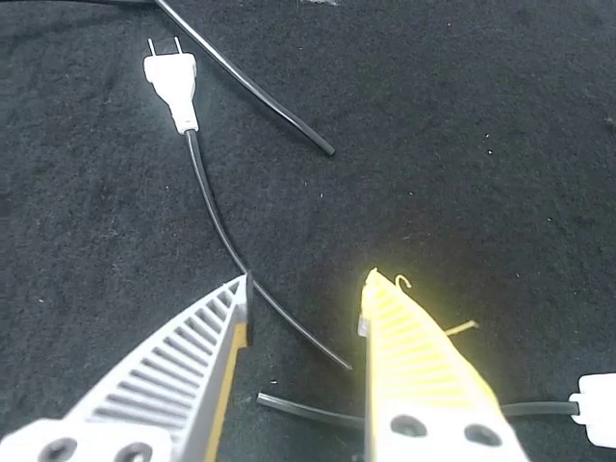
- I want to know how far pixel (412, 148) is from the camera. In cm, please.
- around 22.1 cm
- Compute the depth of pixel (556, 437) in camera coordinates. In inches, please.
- around 6.9 in
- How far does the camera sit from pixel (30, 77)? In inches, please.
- around 7.9 in
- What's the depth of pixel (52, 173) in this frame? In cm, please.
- around 18.5 cm
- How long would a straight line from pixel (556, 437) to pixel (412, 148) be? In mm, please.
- around 140 mm
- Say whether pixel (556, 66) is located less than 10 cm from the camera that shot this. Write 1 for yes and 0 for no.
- 0
